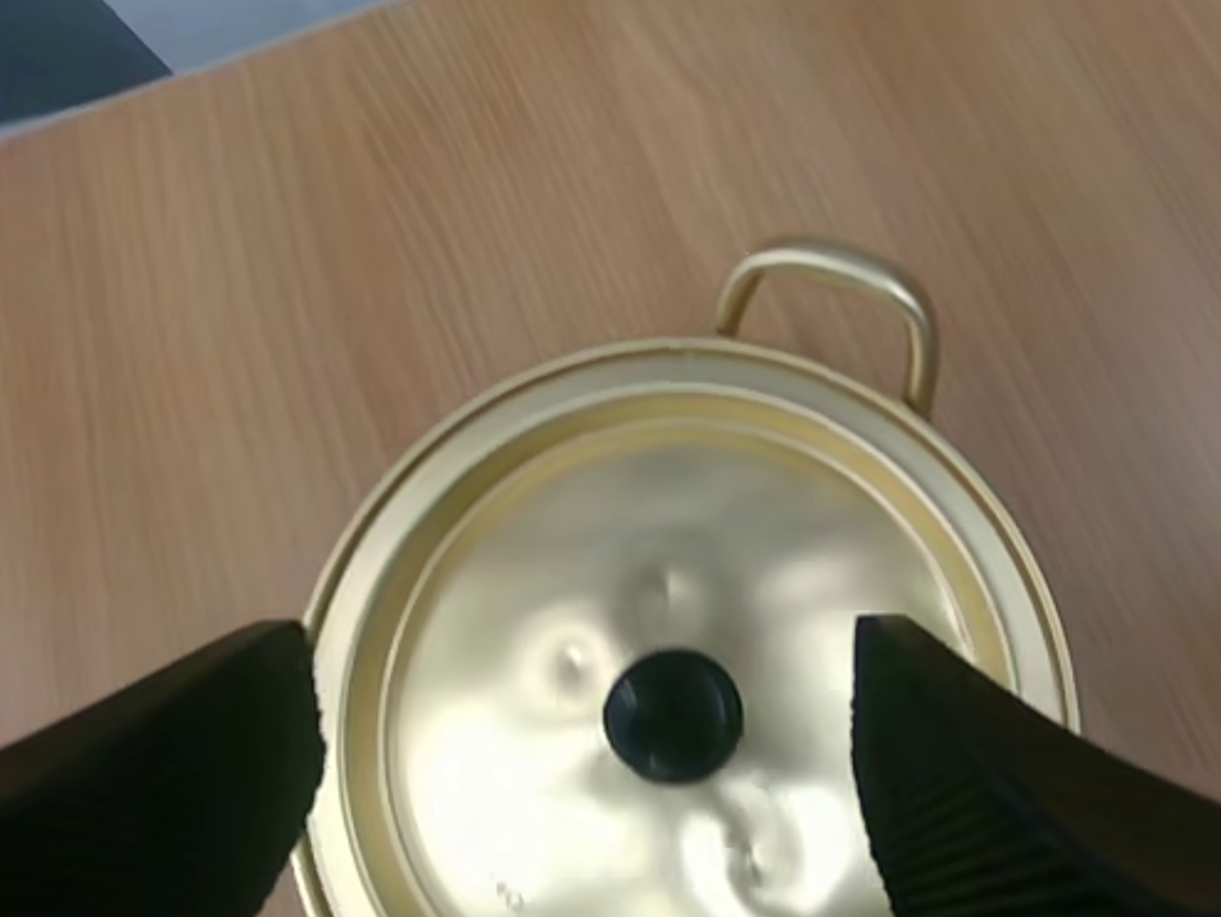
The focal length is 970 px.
**Question:** Is the knob more than 0.06 meters in width? Return a boolean.
**Answer:** false

**Question:** Starting at the lid in the picture, would you move down or up to reach the knob?
**Answer:** down

